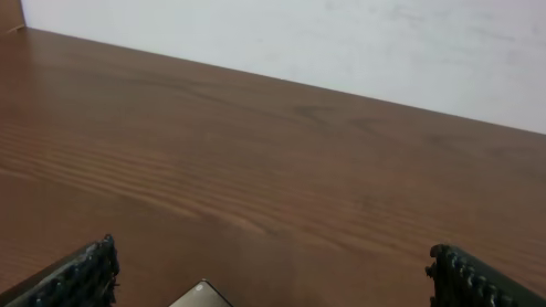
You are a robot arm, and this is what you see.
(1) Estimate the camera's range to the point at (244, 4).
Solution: 55.2 centimetres
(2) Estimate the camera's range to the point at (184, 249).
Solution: 29.4 centimetres
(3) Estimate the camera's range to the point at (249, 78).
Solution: 58.7 centimetres
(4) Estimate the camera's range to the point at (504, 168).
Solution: 47.9 centimetres
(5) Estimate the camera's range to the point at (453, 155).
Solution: 48.8 centimetres
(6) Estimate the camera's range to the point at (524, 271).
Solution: 33.0 centimetres
